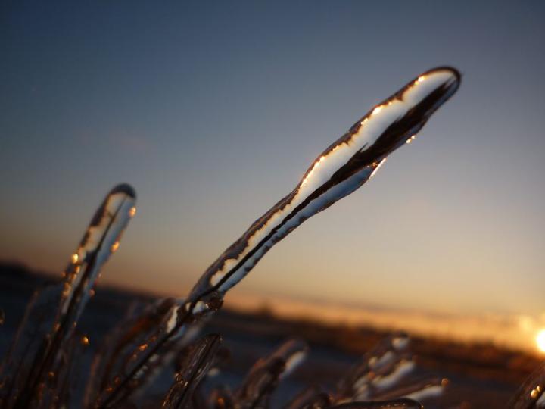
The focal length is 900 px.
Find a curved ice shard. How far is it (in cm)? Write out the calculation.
Location: (334, 173)
Opposite edges: (189, 301), (455, 69)
Span in pixels = sqrt((455 - 189)^2 + (301 - 69)^2) = 353 px
Real span ≈ 7.0 cm
Distance = focal length * real span / span in pixels = 900 * 7.0 / 353 = 17.8 cm
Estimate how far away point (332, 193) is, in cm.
18.3
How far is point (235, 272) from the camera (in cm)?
19.3
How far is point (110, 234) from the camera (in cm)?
21.6
